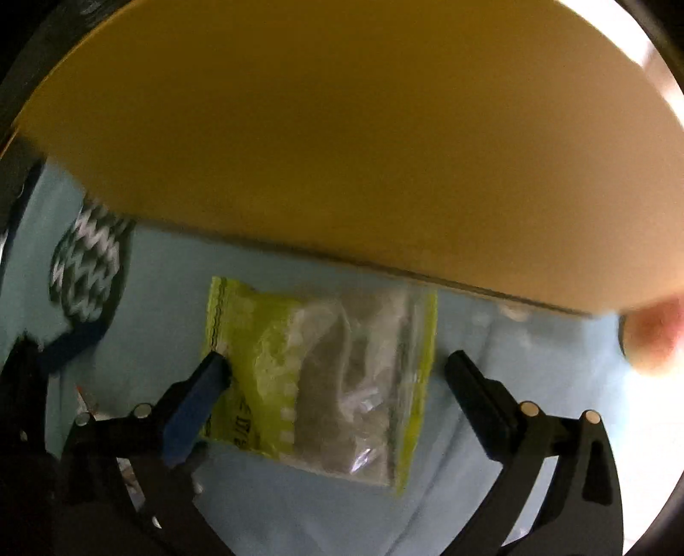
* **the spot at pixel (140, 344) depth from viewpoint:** 10.5 cm.
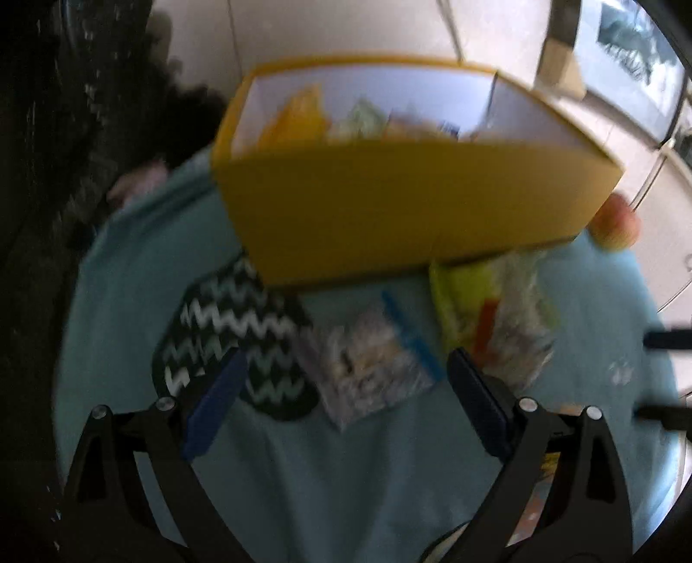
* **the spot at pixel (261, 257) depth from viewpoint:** 14.5 cm.
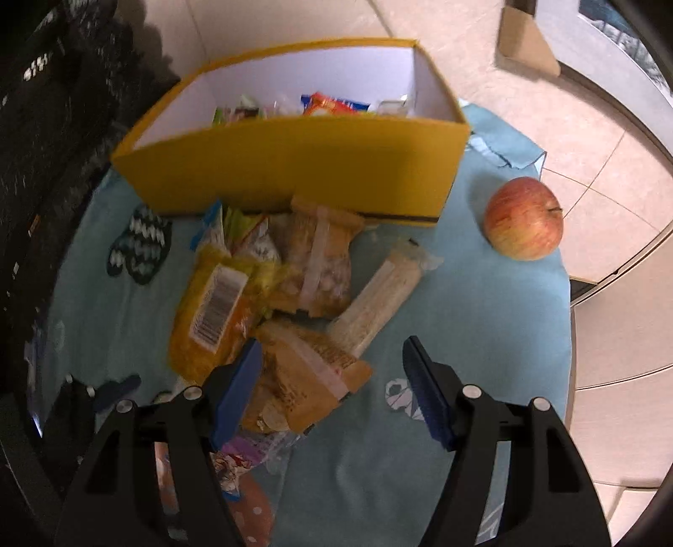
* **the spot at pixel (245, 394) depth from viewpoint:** 8.7 cm.
